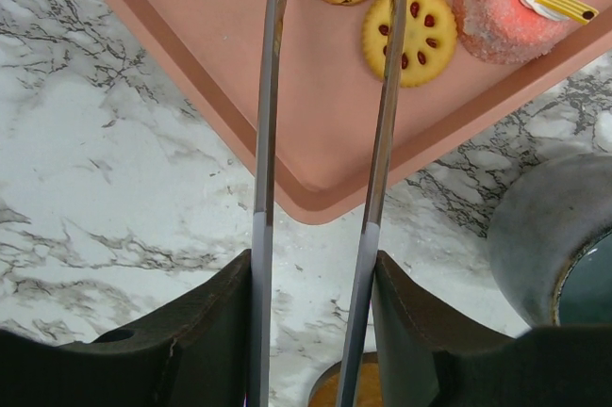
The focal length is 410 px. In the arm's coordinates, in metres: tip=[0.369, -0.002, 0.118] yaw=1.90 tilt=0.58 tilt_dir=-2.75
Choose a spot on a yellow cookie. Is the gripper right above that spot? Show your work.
Yellow cookie: pixel (429, 41)
Where the gripper would land: (324, 208)
Gap right in the picture ≈ 0.051 m
Gap up in the picture ≈ 0.080 m
Picture right, in the arm's axes = (cos(yaw), sin(yaw)) = (cos(1.90), sin(1.90)) = (-0.323, 0.946)
Picture up, in the arm's axes = (-sin(yaw), cos(yaw)) = (-0.946, -0.323)
Move = gap right × picture right + gap up × picture up = 0.051 × (-0.323, 0.946) + 0.080 × (-0.946, -0.323) = (-0.092, 0.022) m
New position = tip + move = (0.369, -0.002) + (-0.092, 0.022) = (0.277, 0.020) m
Distance to move = √((-0.092)² + 0.022²) = 0.095 m
Lined up (within 0.02 m)? 0.095 ≥ 0.02, so no
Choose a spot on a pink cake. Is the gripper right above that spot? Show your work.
Pink cake: pixel (506, 34)
Where the gripper would land: (324, 208)
Gap right in the picture ≈ 0.080 m
Gap up in the picture ≈ 0.082 m
Picture right, in the arm's axes = (cos(yaw), sin(yaw)) = (cos(1.90), sin(1.90)) = (-0.323, 0.946)
Picture up, in the arm's axes = (-sin(yaw), cos(yaw)) = (-0.946, -0.323)
Move = gap right × picture right + gap up × picture up = 0.080 × (-0.323, 0.946) + 0.082 × (-0.946, -0.323) = (-0.103, 0.049) m
New position = tip + move = (0.369, -0.002) + (-0.103, 0.049) = (0.266, 0.047) m
Distance to move = √((-0.103)² + 0.049²) = 0.114 m
Lined up (within 0.02 m)? 0.114 ≥ 0.02, so no
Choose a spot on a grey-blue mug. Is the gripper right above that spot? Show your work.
Grey-blue mug: pixel (604, 267)
Where the gripper would land: (324, 208)
Gap right in the picture ≈ 0.163 m
Gap up in the picture ≈ -0.041 m
Picture right, in the arm's axes = (cos(yaw), sin(yaw)) = (cos(1.90), sin(1.90)) = (-0.323, 0.946)
Picture up, in the arm's axes = (-sin(yaw), cos(yaw)) = (-0.946, -0.323)
Move = gap right × picture right + gap up × picture up = 0.163 × (-0.323, 0.946) + (-0.041) × (-0.946, -0.323) = (-0.014, 0.167) m
New position = tip + move = (0.369, -0.002) + (-0.014, 0.167) = (0.355, 0.165) m
Distance to move = √((-0.014)² + 0.167²) = 0.168 m
Lined up (within 0.02 m)? 0.168 ≥ 0.02, so no
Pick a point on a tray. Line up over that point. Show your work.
Tray: pixel (193, 17)
Where the gripper would land: (324, 208)
Gap right in the picture ≈ -0.065 m
Gap up in the picture ≈ 0.093 m
Picture right, in the arm's axes = (cos(yaw), sin(yaw)) = (cos(1.90), sin(1.90)) = (-0.323, 0.946)
Picture up, in the arm's axes = (-sin(yaw), cos(yaw)) = (-0.946, -0.323)
Move = gap right × picture right + gap up × picture up = -0.065 × (-0.323, 0.946) + 0.093 × (-0.946, -0.323) = (-0.067, -0.092) m
New position = tip + move = (0.369, -0.002) + (-0.067, -0.092) = (0.302, -0.094) m
Distance to move = √((-0.067)² + (-0.092)²) = 0.114 m
Lined up before the move (within 0.02 m)? 0.114 ≥ 0.02, so no
